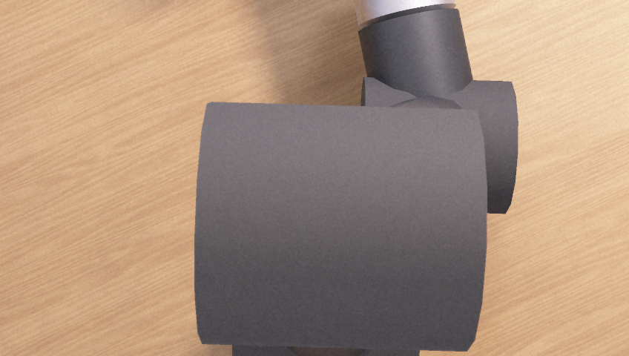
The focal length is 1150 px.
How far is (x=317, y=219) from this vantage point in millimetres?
314

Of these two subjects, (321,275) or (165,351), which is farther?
(165,351)

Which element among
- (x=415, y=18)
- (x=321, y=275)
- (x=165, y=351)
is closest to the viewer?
(x=321, y=275)

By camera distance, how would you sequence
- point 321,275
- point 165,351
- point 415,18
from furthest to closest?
point 165,351
point 415,18
point 321,275

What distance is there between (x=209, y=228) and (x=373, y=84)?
1.032 ft

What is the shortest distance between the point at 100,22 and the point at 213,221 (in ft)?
1.382

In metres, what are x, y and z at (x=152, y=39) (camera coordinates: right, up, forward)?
(-0.100, 0.085, 0.706)

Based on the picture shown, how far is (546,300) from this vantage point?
2.255 feet

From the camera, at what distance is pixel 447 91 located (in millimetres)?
608

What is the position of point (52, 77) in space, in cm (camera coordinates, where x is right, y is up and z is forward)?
(-16.1, 6.2, 70.3)

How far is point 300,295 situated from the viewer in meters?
0.318

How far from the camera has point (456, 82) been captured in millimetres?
611

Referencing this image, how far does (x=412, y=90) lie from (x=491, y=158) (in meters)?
0.055

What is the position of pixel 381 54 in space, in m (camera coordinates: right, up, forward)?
(0.036, 0.066, 0.615)

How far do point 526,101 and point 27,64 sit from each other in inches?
12.09

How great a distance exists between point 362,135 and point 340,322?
0.053m

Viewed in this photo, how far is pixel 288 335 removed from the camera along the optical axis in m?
0.331

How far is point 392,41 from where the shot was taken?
0.610 m

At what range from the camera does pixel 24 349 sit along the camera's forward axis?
0.681 m

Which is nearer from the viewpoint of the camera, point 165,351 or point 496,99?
point 496,99

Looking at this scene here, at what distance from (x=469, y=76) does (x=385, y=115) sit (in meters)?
0.295

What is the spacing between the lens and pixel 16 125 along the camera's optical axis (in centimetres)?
69.9
